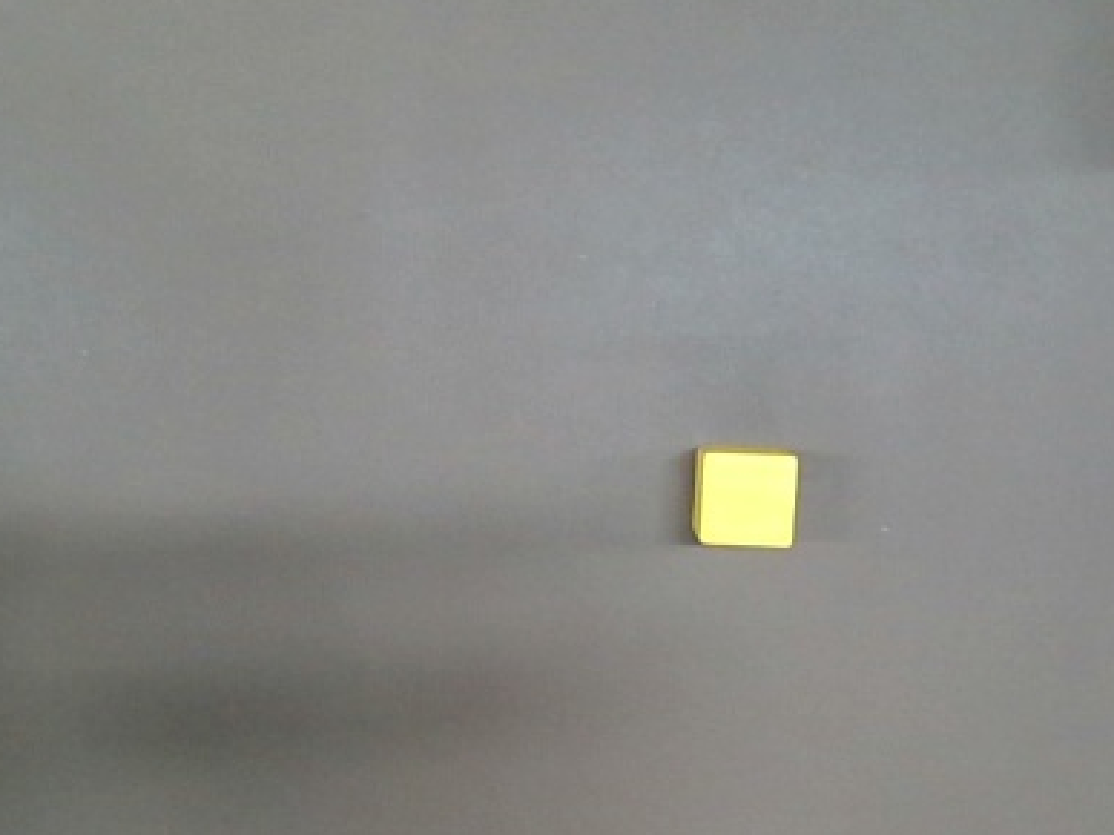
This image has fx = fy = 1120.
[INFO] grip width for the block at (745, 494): 56 mm
